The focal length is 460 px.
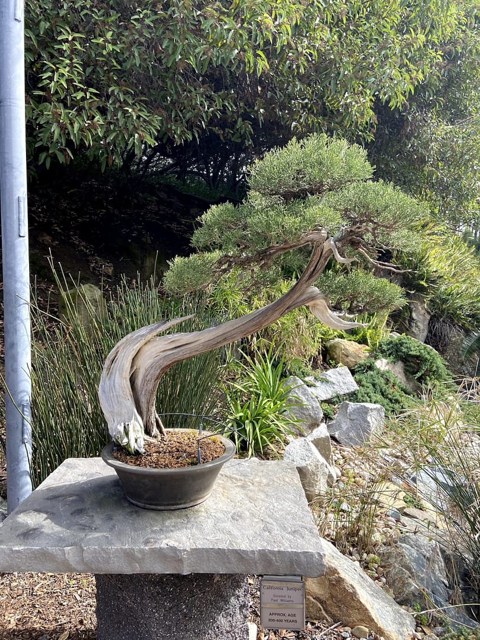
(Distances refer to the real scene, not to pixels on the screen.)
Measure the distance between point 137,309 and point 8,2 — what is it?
1.40 m

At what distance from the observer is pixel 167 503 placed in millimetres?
1372

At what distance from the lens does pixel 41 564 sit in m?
1.20

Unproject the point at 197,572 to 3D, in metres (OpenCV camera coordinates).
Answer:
(-0.11, 0.67, 1.22)

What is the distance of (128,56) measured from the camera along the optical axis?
3371 mm

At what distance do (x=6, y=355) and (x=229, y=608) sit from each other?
139cm

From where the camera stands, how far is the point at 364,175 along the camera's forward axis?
168 cm

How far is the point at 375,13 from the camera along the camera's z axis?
181 inches

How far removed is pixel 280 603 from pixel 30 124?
4356 millimetres

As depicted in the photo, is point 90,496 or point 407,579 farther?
point 407,579

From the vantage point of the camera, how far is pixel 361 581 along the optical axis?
1.85 m

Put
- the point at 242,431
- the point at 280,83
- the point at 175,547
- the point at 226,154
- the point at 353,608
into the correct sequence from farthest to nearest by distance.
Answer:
the point at 226,154 → the point at 280,83 → the point at 242,431 → the point at 353,608 → the point at 175,547

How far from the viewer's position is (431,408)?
2873 mm

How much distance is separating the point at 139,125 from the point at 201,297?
1365 millimetres

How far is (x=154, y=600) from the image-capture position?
133 cm

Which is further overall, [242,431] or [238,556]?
[242,431]

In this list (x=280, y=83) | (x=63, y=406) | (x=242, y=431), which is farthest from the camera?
(x=280, y=83)

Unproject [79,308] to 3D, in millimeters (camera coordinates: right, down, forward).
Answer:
(-1291, -93, 3723)

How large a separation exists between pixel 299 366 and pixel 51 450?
2.28 m

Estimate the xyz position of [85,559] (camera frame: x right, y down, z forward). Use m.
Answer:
(-0.40, 0.62, 1.19)

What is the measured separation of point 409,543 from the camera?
2211 millimetres

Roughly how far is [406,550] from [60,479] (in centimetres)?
156

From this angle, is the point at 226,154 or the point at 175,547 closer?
the point at 175,547
